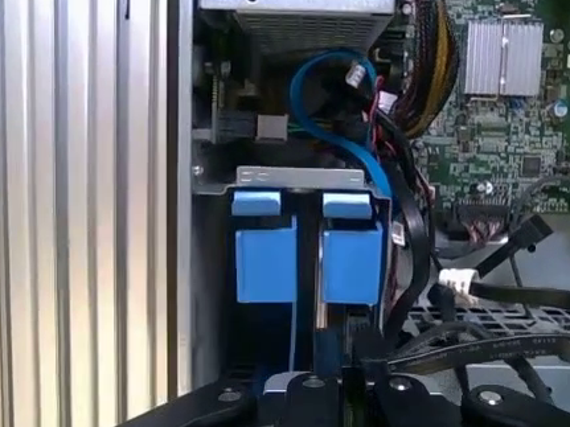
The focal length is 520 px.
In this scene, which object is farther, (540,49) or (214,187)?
(540,49)

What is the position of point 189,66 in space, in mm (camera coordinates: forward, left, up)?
(163, 30, 46)

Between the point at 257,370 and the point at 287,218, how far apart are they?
13.3 centimetres

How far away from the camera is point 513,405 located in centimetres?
10.2

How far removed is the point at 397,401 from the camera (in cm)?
10.9

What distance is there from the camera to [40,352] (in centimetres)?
35.9

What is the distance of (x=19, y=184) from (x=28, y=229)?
3.0cm

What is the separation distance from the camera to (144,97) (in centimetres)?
33.3

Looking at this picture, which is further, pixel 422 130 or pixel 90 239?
pixel 90 239

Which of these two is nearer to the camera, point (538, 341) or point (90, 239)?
point (538, 341)

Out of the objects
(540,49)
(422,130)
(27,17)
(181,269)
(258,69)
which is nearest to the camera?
(181,269)

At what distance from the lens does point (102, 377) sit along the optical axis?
14.20 inches

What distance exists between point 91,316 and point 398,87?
0.247 meters

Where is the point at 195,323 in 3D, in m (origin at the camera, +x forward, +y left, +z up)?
(0.192, 0.032, -0.039)

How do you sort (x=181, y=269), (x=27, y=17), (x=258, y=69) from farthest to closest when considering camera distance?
1. (x=27, y=17)
2. (x=258, y=69)
3. (x=181, y=269)

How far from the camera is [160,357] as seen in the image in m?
0.357

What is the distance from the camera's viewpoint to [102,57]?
1.084 ft

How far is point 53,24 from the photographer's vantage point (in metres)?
0.328

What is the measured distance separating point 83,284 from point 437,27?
0.269 metres

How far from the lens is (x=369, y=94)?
226mm

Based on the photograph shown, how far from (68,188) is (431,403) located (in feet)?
0.972

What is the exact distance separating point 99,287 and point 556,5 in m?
0.334

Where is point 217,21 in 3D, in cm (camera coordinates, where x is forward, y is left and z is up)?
(18.0, 2.3, 6.7)
